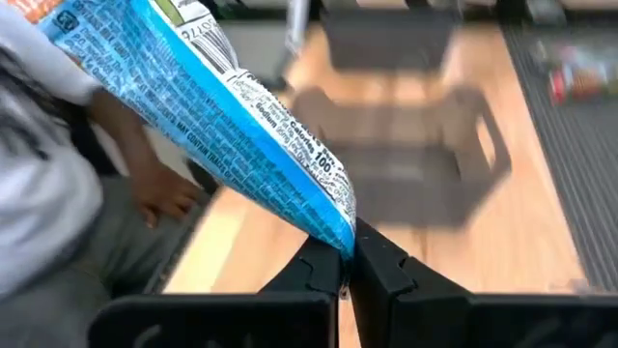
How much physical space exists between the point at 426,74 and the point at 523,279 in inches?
13.36

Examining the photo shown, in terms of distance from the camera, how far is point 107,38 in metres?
0.07

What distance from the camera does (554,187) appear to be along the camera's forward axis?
32.9cm

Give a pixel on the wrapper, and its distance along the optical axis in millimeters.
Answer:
(193, 87), 73 millimeters

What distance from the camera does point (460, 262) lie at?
28.7cm

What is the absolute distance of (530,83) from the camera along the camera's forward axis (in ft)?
1.47

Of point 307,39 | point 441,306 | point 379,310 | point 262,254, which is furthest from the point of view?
point 307,39

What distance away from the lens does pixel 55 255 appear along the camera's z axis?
0.42 meters

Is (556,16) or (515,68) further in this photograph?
(556,16)

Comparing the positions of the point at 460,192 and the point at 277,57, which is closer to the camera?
the point at 460,192

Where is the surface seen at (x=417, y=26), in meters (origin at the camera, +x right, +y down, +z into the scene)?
(0.155, -0.218, 0.457)

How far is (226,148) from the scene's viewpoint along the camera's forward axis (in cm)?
7.9

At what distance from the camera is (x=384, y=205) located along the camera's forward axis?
0.31 meters

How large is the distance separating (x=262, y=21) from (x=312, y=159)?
0.74 metres

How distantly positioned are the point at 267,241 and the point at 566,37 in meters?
0.59

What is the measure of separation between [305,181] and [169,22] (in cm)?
4.8

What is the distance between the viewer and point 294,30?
0.59m

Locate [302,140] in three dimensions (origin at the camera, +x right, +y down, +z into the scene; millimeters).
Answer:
(-3, -10, 88)
